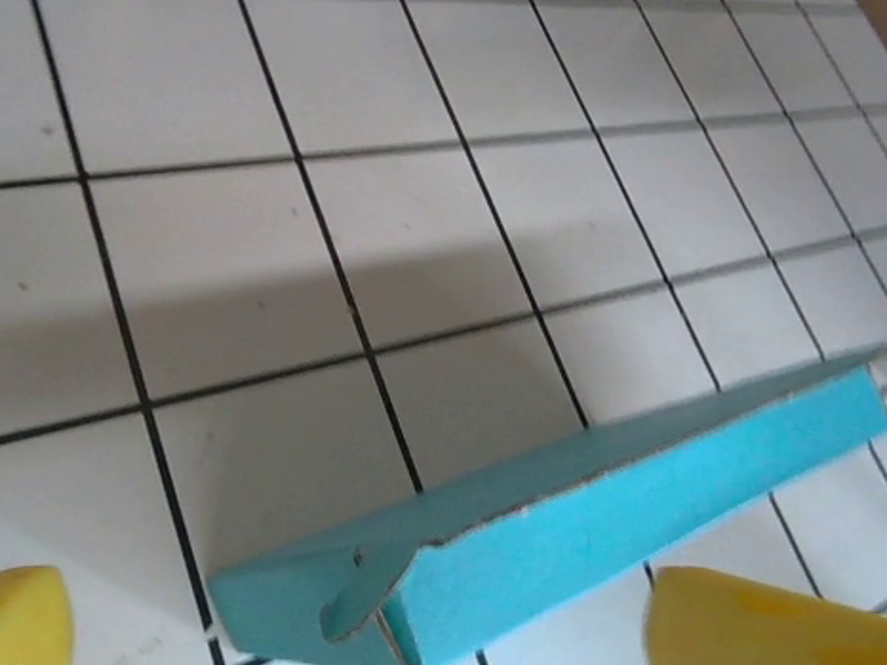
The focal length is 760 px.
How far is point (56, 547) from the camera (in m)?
0.255
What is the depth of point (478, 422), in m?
0.341
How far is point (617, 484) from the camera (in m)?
0.186
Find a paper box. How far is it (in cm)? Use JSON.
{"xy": [406, 589], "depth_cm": 15.5}
